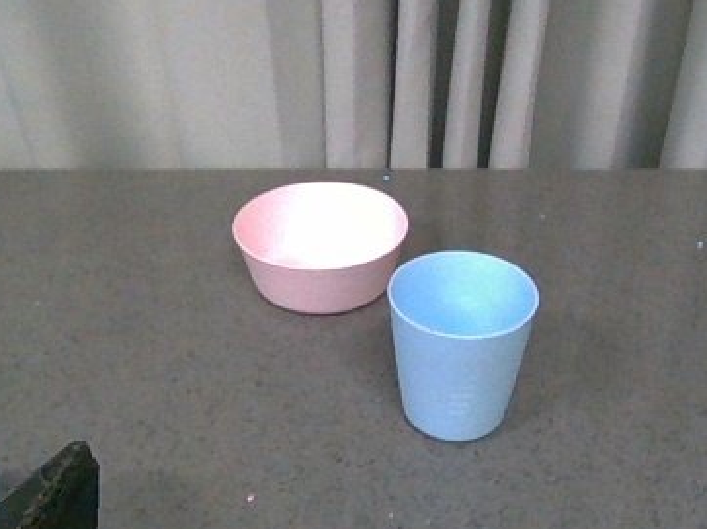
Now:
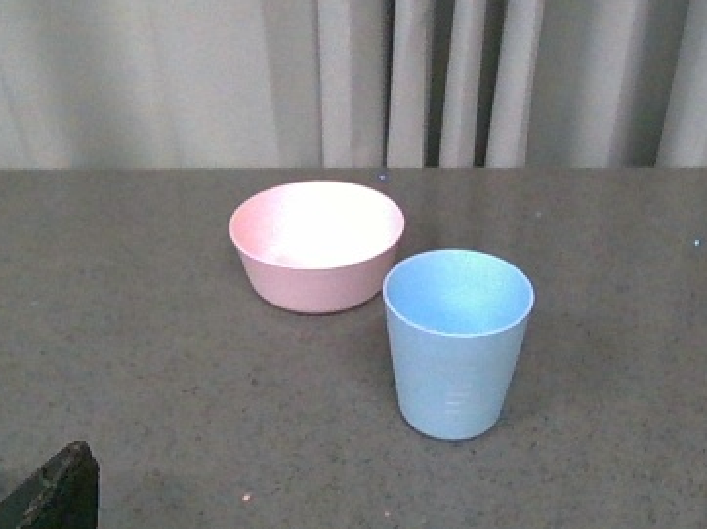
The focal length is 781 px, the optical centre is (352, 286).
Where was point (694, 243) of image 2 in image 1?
[697, 244]
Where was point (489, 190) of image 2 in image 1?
[492, 191]
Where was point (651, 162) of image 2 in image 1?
[654, 164]
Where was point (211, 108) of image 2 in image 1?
[215, 108]
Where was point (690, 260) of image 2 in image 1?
[694, 262]
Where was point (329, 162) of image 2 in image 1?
[332, 163]
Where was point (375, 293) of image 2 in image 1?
[379, 294]
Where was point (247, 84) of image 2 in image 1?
[250, 85]
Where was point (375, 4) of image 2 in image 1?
[380, 5]
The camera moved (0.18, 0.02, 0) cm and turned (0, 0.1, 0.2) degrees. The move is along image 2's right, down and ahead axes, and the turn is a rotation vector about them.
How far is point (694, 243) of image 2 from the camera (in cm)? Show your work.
Same point in image 1: (697, 244)
Lens distortion: small
Without the rotation = (697, 244) rotated by (0, -0.1, -0.2) degrees = (695, 243)
Disparity in x = 695 - 694 = 1 px, too small to triangulate
Estimated depth ~ 59.9 cm
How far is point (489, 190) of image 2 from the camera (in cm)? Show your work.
Same point in image 1: (492, 191)
Lens distortion: small
Without the rotation = (492, 191) rotated by (0, -0.1, -0.2) degrees = (490, 191)
Disparity in x = 490 - 489 = 1 px, too small to triangulate
Estimated depth ~ 67.9 cm
